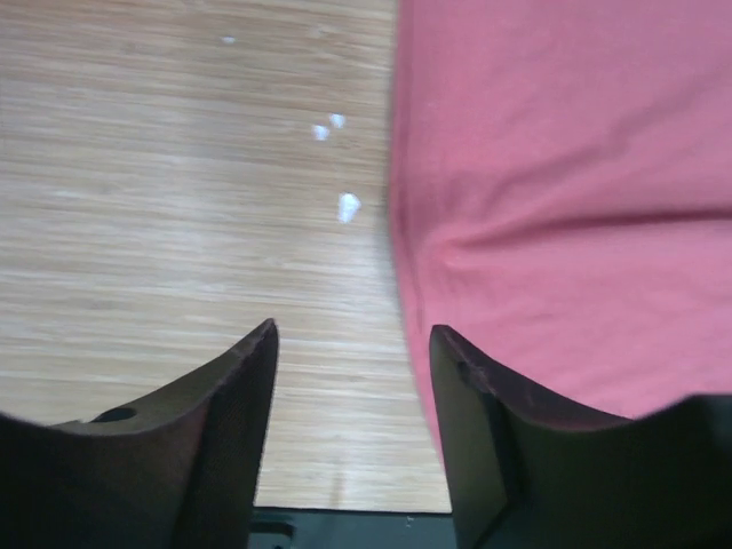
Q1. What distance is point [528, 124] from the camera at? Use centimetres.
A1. about 23.2 centimetres

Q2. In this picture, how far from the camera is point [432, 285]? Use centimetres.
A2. about 26.3 centimetres

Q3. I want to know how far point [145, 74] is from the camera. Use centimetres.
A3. about 21.5 centimetres

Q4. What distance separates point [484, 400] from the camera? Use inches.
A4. about 3.4 inches

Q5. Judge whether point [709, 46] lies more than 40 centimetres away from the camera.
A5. no

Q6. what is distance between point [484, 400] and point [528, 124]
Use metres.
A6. about 0.188 metres

